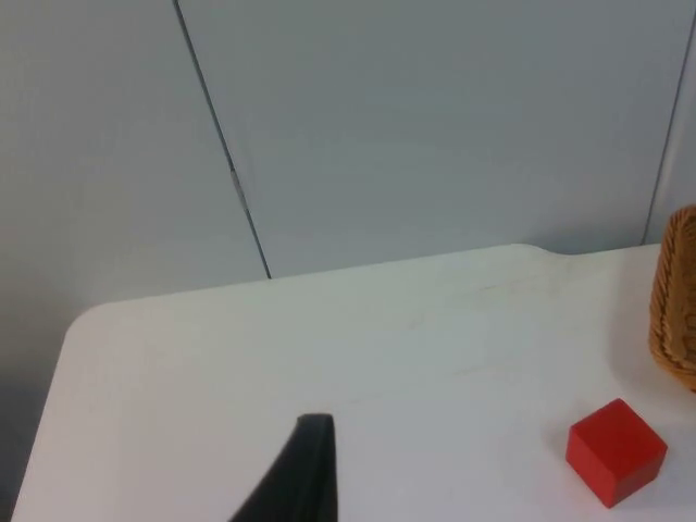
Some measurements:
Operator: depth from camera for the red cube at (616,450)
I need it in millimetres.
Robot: approx. 472 millimetres
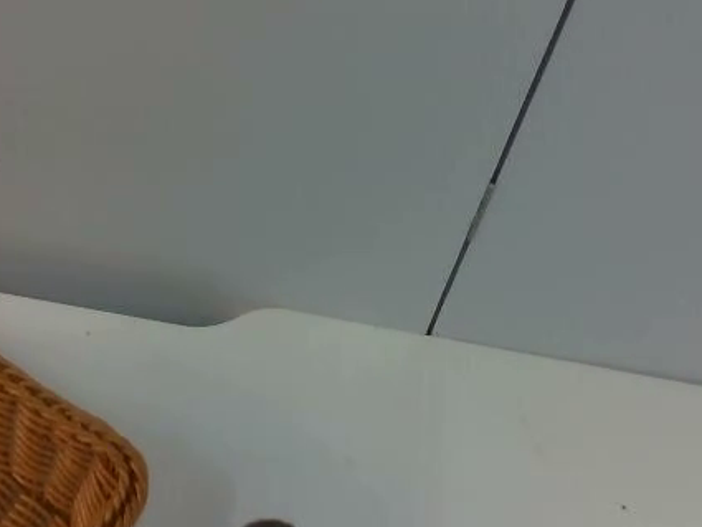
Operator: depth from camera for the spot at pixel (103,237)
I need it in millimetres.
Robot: approx. 628 millimetres
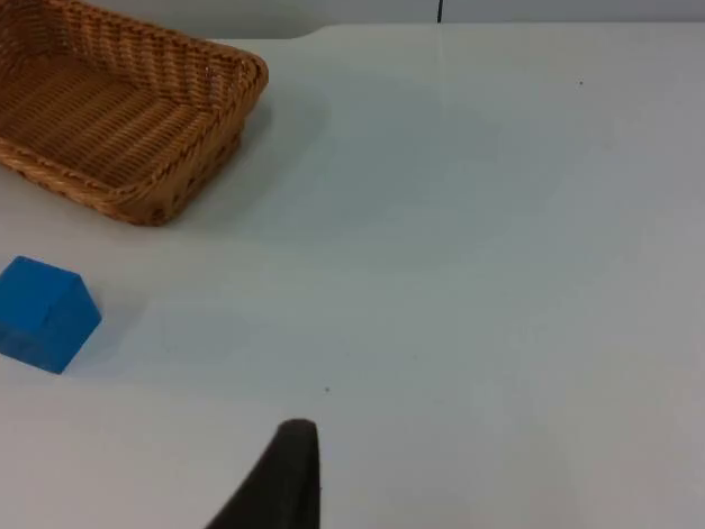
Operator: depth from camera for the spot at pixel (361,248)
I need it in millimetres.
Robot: approx. 519 millimetres
